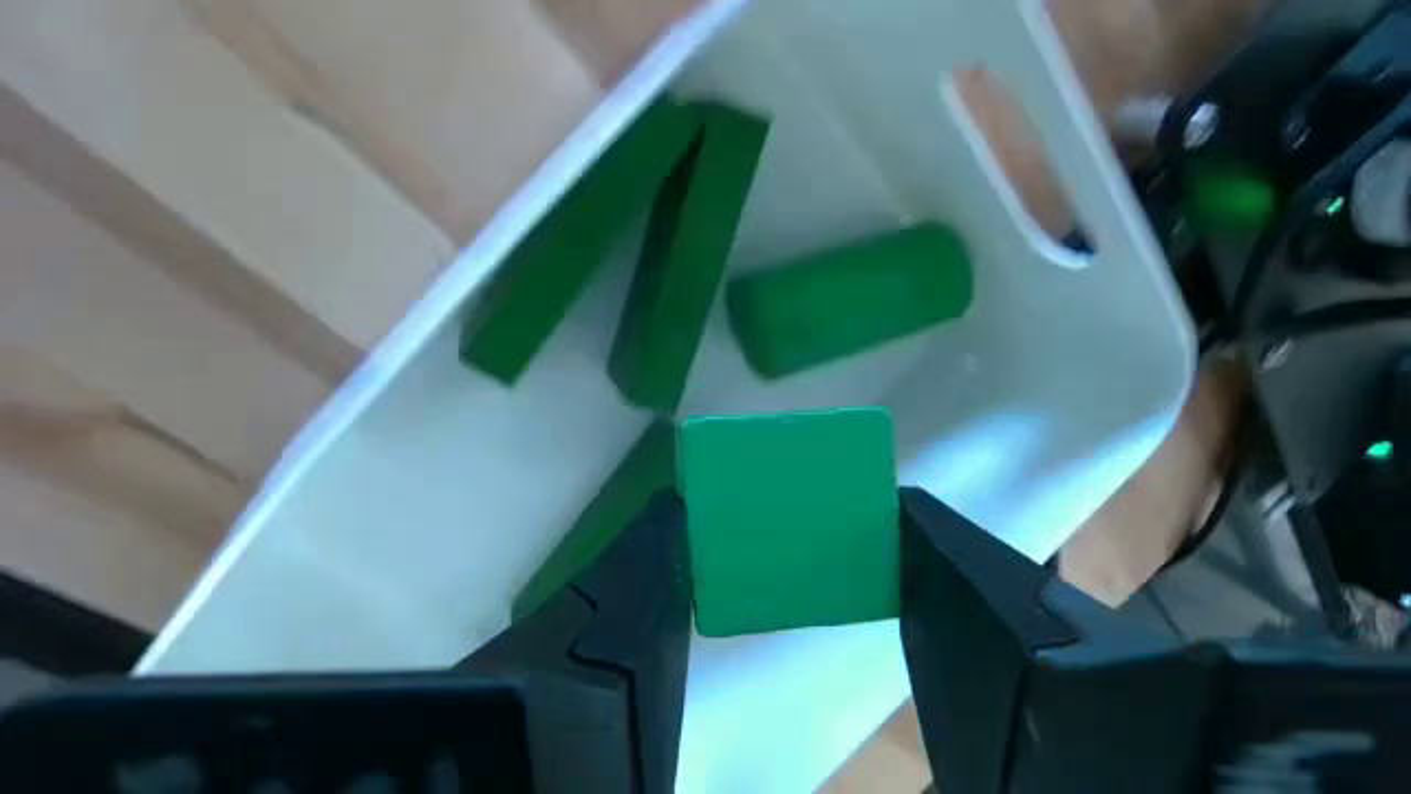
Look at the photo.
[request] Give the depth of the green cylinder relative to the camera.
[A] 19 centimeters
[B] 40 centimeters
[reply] A
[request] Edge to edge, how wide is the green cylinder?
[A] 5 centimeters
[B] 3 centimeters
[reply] B
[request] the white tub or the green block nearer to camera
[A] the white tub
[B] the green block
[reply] B
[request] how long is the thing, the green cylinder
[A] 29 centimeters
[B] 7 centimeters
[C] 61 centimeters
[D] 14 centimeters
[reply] B
